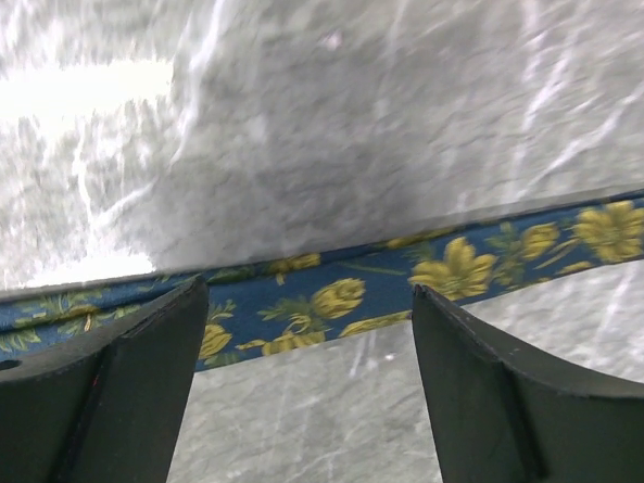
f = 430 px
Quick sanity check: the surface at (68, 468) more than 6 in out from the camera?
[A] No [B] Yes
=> [A] No
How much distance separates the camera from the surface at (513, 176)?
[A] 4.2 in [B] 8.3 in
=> [B] 8.3 in
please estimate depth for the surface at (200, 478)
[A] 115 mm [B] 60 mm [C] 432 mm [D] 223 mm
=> [D] 223 mm
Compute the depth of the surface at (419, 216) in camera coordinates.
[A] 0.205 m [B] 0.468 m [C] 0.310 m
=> [A] 0.205 m
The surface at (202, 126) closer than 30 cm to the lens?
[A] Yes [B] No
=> [A] Yes
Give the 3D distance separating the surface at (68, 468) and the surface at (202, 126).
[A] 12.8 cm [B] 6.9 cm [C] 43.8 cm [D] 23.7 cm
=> [A] 12.8 cm
